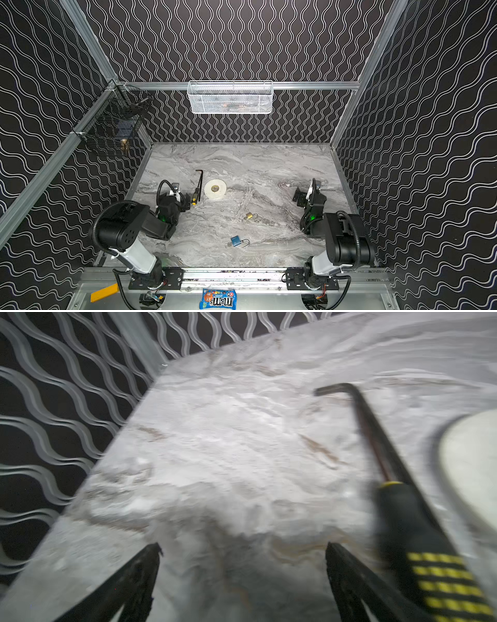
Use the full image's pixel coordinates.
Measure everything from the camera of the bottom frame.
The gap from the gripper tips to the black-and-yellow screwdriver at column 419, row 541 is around 90 mm.
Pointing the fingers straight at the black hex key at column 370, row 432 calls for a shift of 111 mm right and 38 mm up.
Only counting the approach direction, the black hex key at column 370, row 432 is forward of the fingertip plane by 81 mm.
